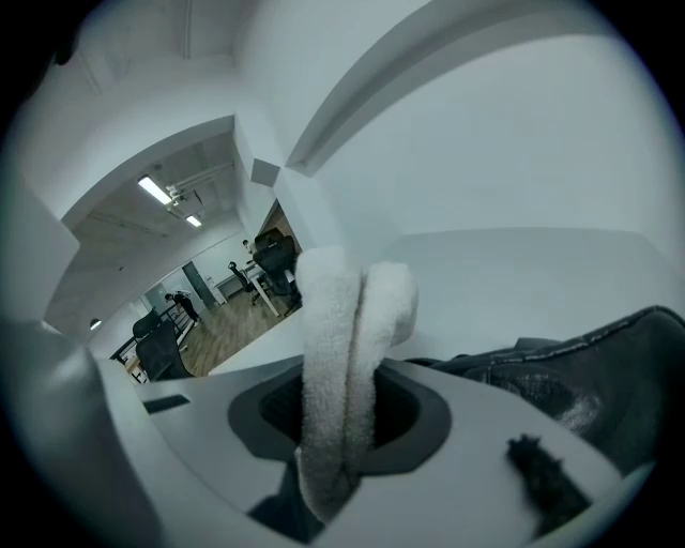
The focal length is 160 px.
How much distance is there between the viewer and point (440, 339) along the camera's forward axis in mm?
224

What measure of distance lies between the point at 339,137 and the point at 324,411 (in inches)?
42.40

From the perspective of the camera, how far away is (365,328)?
83 millimetres

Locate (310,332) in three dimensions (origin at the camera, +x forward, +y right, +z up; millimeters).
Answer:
(76, -16, -28)

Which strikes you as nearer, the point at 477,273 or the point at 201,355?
the point at 477,273

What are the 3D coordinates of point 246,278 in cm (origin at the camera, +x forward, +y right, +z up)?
(330.0, -218.8, -9.1)

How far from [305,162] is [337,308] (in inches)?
53.79

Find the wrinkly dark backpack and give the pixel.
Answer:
[583,375]

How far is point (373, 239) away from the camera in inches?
39.81

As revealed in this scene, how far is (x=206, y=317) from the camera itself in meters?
4.206

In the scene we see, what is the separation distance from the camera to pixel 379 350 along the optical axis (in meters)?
0.082

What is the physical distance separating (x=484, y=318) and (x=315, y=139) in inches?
46.53

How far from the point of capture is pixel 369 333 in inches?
3.22

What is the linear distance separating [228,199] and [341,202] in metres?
4.667

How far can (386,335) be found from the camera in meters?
0.083

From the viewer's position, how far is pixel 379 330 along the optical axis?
8.2cm

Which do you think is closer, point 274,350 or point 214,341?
point 274,350

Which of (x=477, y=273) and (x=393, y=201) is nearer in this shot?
(x=477, y=273)
